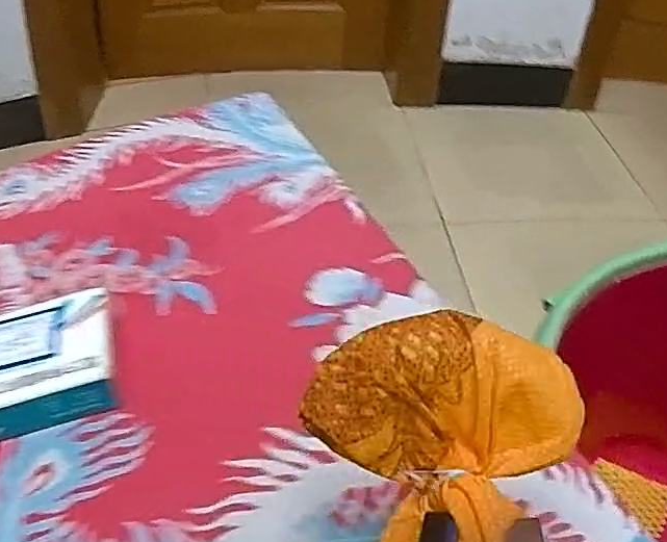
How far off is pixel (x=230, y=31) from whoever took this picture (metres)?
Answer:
1.62
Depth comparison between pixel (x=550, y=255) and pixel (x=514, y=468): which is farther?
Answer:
pixel (x=550, y=255)
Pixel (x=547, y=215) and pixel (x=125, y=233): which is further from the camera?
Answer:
pixel (x=547, y=215)
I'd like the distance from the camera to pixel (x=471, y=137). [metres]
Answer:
1.45
